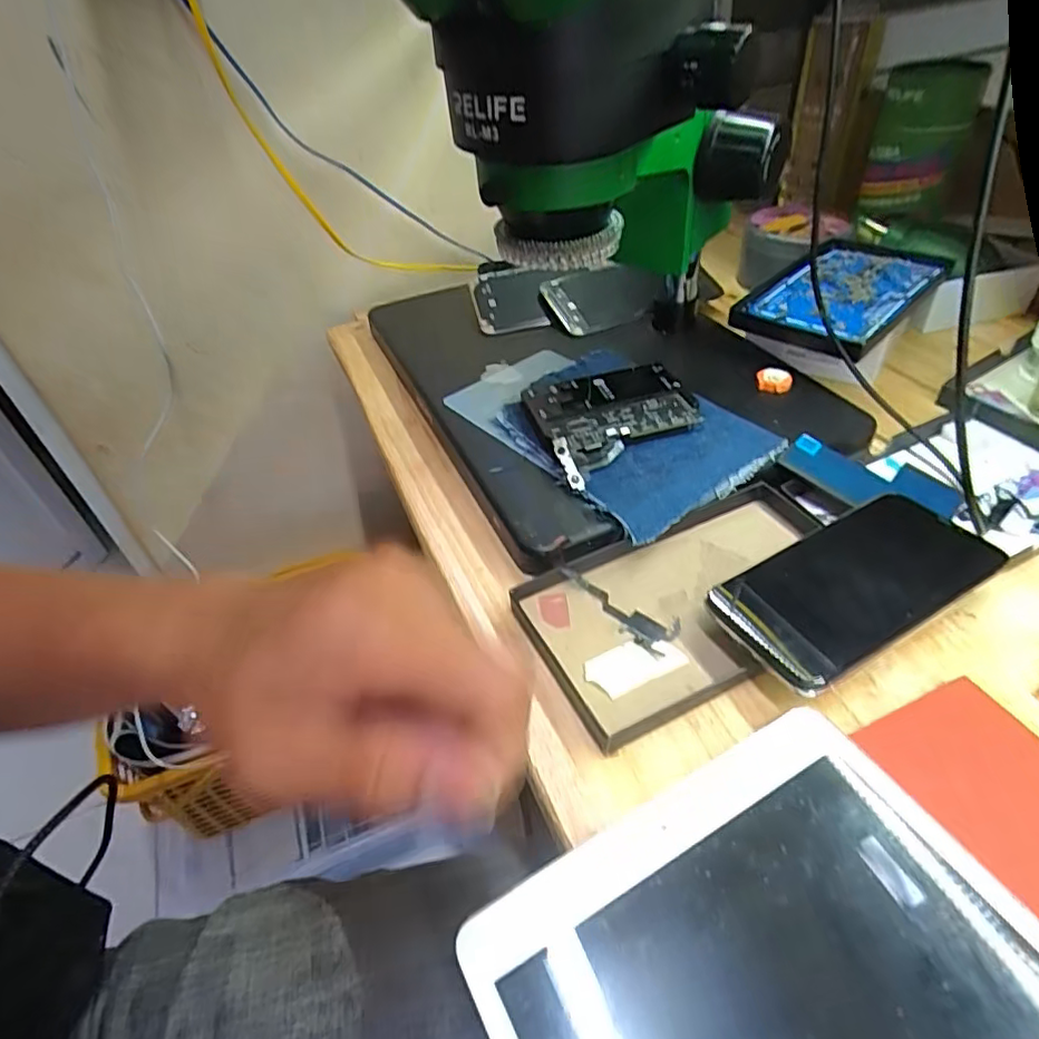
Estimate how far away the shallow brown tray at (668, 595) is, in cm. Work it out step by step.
Edges: (542, 661), (810, 518)
True size across the view ≈ 15.7 cm
Apparent size = √((810 − 542)² + (661 − 518)²) = 304 px
Focal length ≈ 620 px
Distance from the camera = focal length × true size ÷ apparent size = 620 × 15.7 ÷ 304 = 32.0 cm
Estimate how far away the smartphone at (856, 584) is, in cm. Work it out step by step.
Edges: (752, 655), (949, 521)
True size across the view ≈ 11.5 cm
Apparent size = √((949 − 752)² + (655 − 521)²) = 238 px
Distance from the camera = focal length × true size ÷ apparent size = 620 × 11.5 ÷ 238 = 30.0 cm
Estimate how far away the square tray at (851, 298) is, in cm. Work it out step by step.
Edges: (728, 323), (946, 269)
True size across the view ≈ 16.6 cm
Apparent size = √((946 − 728)² + (323 − 269)²) = 225 px
Distance from the camera = focal length × true size ÷ apparent size = 620 × 16.6 ÷ 225 = 45.7 cm
